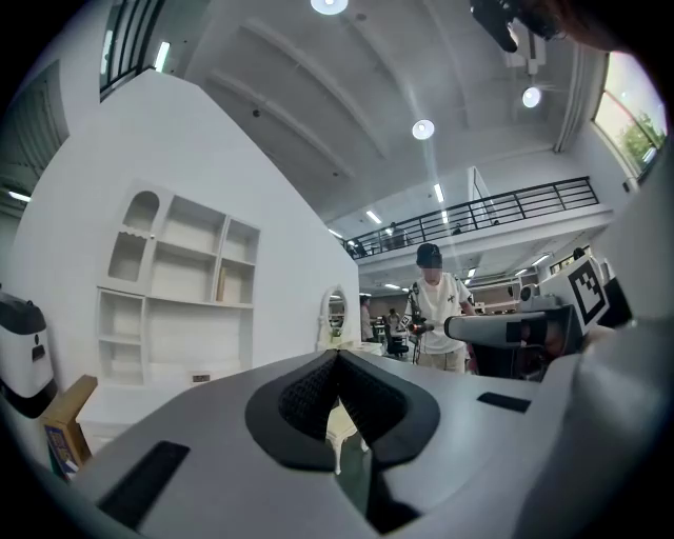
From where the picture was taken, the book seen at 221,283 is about 36.2 inches away.
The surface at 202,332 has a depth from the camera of 37.0 inches.
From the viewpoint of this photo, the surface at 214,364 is 37.0 inches away.
